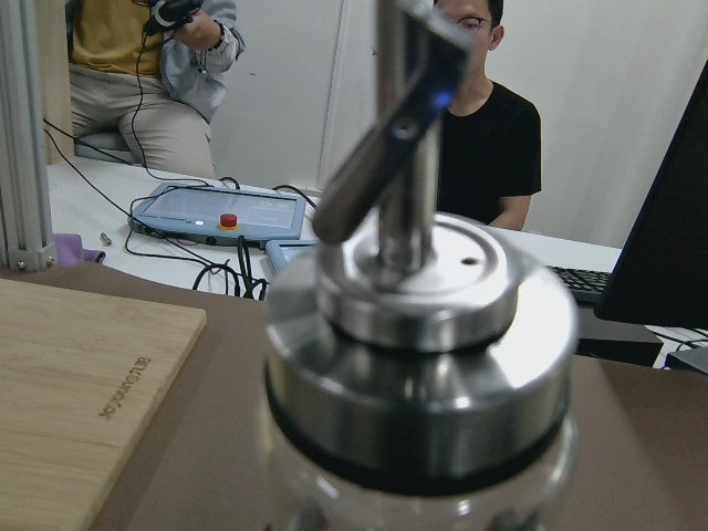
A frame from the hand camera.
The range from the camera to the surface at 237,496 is 32.4 centimeters.
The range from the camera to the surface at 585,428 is 43.7 centimeters.
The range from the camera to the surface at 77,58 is 146.2 centimeters.
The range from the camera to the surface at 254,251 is 87.5 centimeters.
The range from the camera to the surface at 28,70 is 44.4 centimeters.
